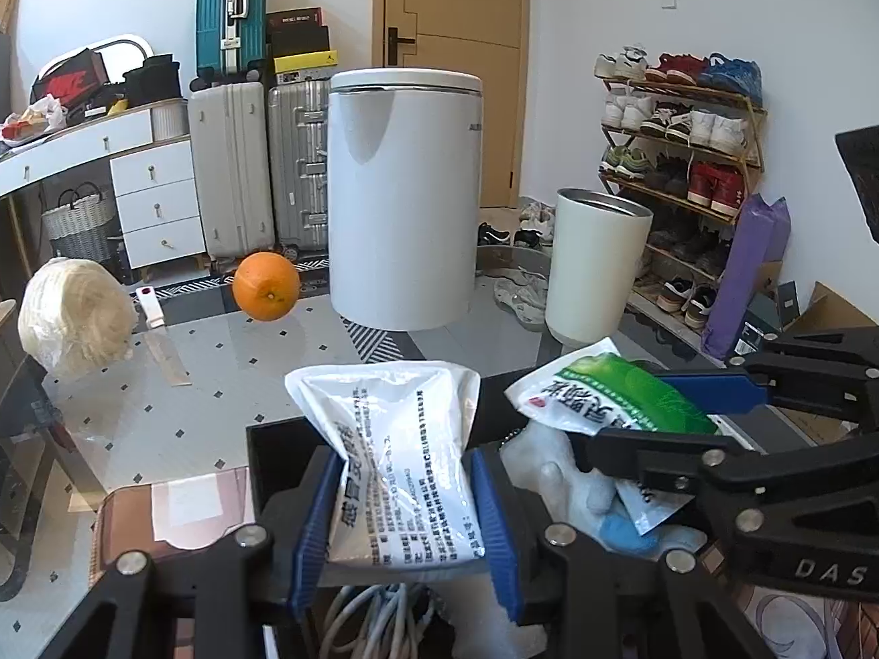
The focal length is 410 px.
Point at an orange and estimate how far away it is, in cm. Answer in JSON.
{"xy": [266, 284], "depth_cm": 34.3}
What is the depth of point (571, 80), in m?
1.70
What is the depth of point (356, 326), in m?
0.38
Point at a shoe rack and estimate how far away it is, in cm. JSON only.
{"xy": [705, 96], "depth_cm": 94.9}
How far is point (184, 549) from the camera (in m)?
0.18
